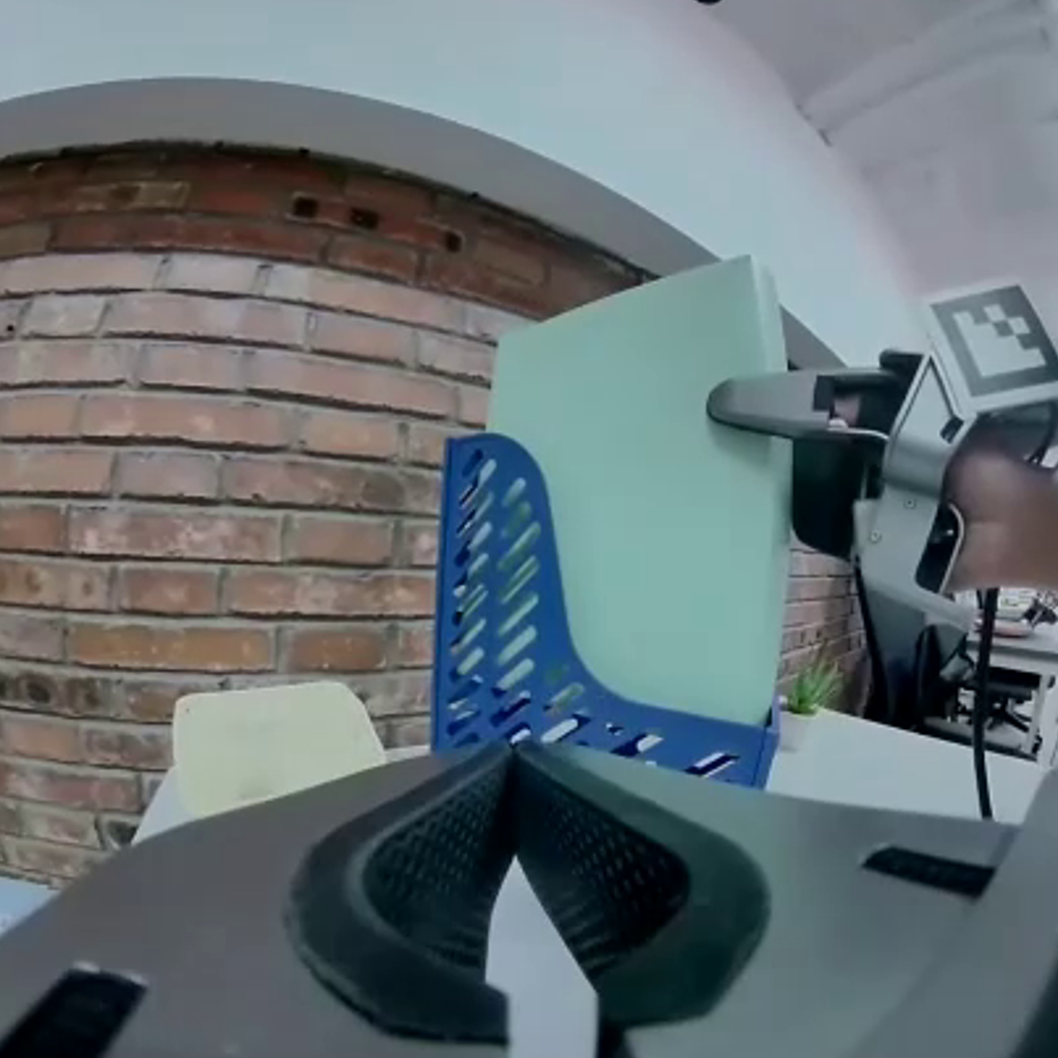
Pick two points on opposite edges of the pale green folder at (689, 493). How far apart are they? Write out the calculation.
Actual size ≈ 15.3 cm
Edges: (548, 501), (790, 489)
Apparent size = √((790 − 548)² + (501 − 489)²) = 242 px
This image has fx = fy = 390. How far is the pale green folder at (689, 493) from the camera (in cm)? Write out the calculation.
Depth = focal length × actual size / apparent size = 390 × 15.3 / 242 = 24.7 cm
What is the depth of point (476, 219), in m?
0.45
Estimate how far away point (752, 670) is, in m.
0.20
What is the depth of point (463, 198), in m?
0.44
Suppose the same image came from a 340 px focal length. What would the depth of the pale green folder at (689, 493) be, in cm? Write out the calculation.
Depth = focal length × actual size / apparent size = 340 × 15.3 / 242 = 21.5 cm
